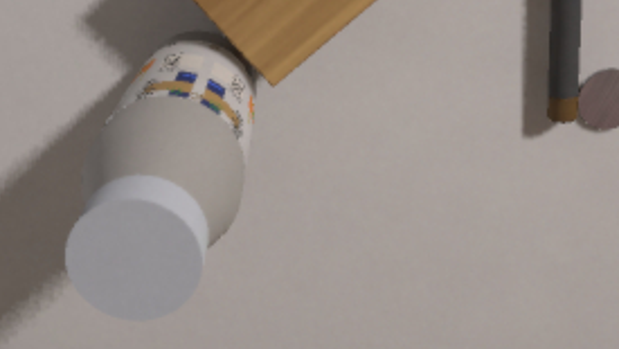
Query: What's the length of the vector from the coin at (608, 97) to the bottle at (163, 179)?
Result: 18.8 cm
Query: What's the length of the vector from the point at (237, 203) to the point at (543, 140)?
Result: 14.5 cm
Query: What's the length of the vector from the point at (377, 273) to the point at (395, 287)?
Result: 1.0 cm
